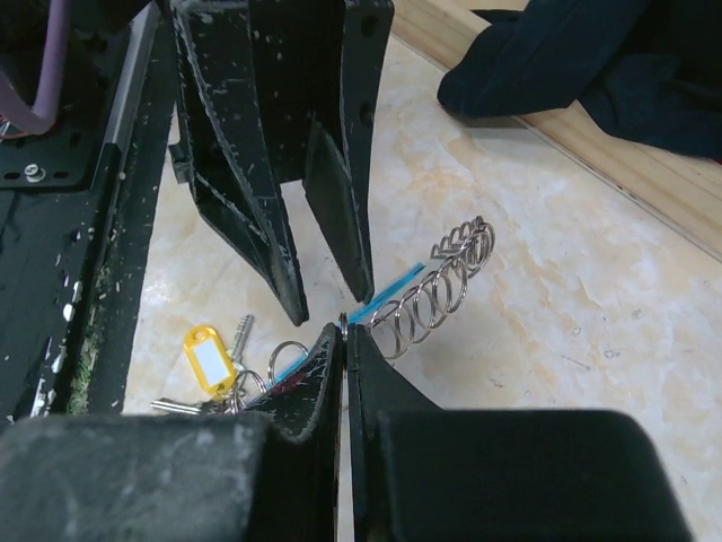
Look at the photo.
Is the yellow tag @ column 205, row 357 more distant from the camera than 20 in? Answer: No.
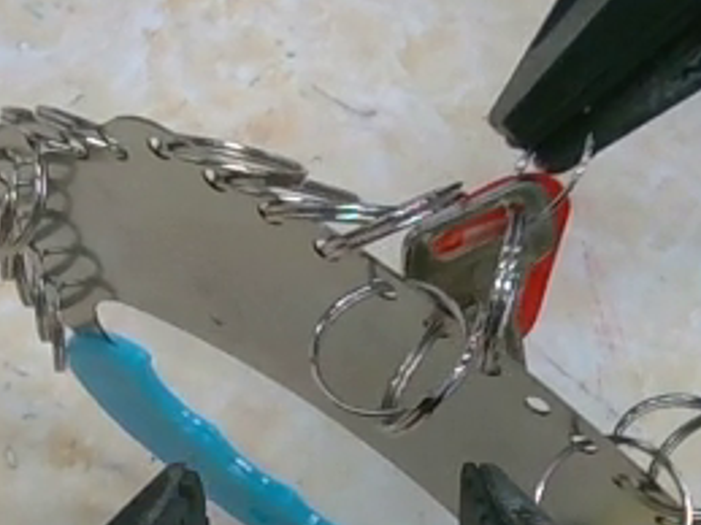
Is pixel column 179, row 171 more distant from the camera than 10 in? Answer: No.
